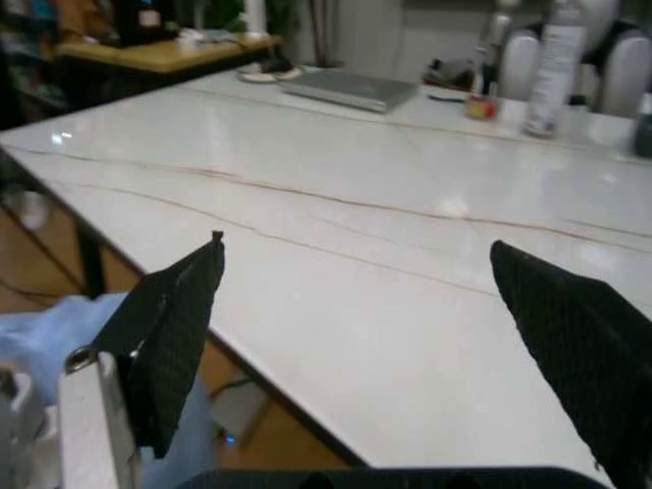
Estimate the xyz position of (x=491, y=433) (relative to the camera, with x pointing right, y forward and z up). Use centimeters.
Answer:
(10.2, 19.8, -8.4)

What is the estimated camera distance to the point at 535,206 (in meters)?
0.391

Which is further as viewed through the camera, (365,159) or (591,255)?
(365,159)

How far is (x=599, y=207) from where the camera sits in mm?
388

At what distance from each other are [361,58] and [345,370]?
282.2 centimetres

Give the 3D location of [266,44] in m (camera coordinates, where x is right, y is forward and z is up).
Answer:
(-0.291, 1.758, 0.806)

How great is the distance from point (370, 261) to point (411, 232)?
6.2cm

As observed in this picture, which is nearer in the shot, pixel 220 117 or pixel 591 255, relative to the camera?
pixel 591 255

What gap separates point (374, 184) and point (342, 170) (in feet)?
0.186

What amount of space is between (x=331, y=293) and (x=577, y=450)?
7.12 inches

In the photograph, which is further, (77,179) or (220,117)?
(220,117)

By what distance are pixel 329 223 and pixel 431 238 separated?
0.360ft

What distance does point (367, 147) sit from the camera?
53.7cm

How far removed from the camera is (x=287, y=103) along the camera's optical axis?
0.745 m

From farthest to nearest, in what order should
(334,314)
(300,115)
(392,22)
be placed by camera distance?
1. (392,22)
2. (300,115)
3. (334,314)

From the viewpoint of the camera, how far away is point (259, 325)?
265 millimetres

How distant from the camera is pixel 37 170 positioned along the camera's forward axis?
511 millimetres

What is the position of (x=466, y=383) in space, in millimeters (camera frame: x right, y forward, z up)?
(98, 223, -69)

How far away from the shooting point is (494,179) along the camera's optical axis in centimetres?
44.4

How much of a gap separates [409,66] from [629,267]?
2.484 m

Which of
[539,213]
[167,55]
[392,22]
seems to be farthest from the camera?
[392,22]

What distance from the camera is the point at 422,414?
208mm

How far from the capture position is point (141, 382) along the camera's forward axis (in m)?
0.074
